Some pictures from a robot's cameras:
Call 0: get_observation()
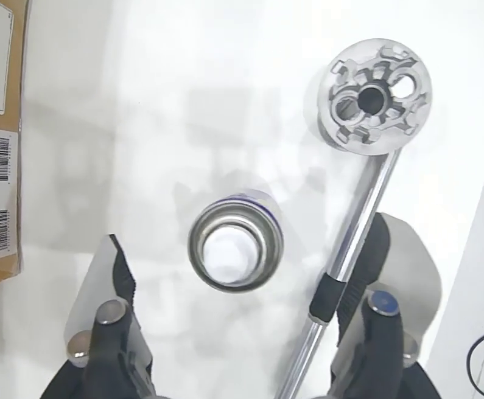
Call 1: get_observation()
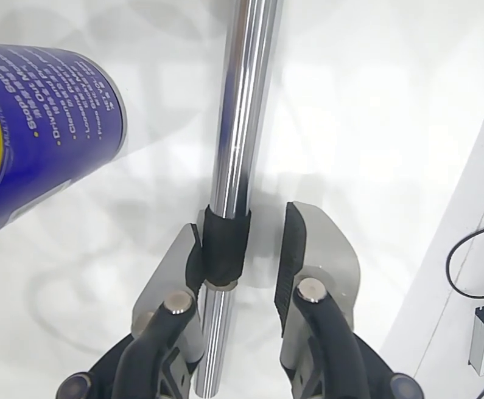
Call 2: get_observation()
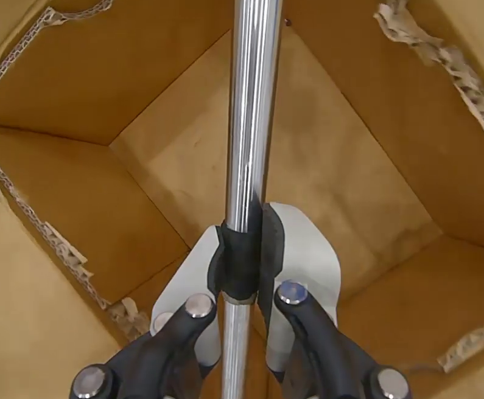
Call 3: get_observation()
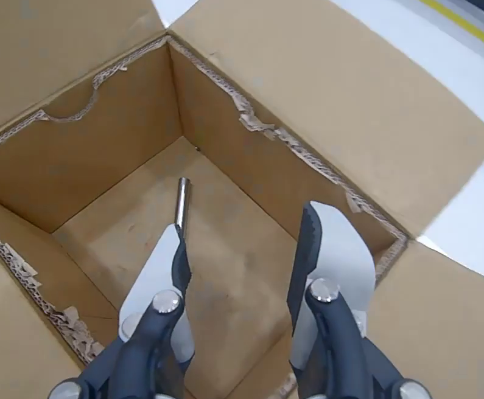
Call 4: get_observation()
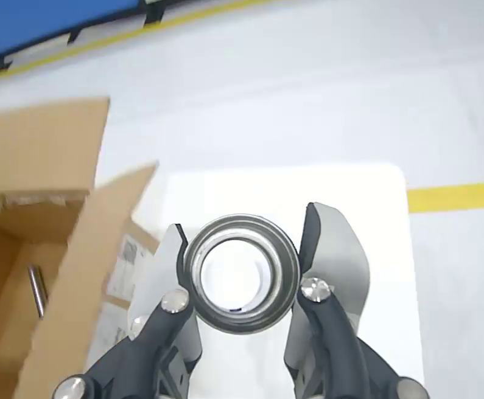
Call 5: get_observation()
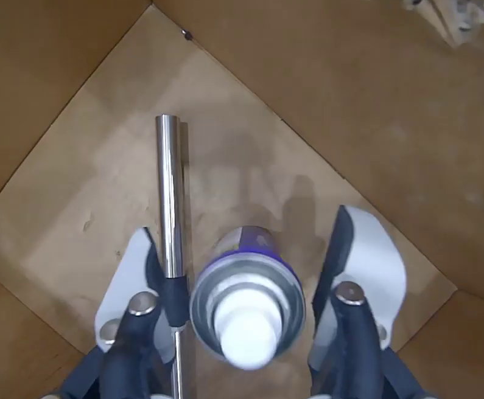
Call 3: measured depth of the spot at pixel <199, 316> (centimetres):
33.8
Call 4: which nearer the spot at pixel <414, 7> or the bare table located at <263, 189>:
bare table located at <263, 189>
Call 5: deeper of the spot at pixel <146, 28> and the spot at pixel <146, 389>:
spot at pixel <146, 28>
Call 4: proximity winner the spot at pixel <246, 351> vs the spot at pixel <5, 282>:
spot at pixel <246, 351>
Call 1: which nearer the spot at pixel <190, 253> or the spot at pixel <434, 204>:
spot at pixel <190, 253>
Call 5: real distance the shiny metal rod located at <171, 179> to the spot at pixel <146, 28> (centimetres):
11.3
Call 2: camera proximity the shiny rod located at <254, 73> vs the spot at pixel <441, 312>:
shiny rod located at <254, 73>
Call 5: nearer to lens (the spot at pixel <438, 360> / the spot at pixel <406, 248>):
spot at pixel <438, 360>
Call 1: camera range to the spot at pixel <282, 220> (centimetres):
13.1
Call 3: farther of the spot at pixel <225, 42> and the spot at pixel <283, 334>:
spot at pixel <283, 334>
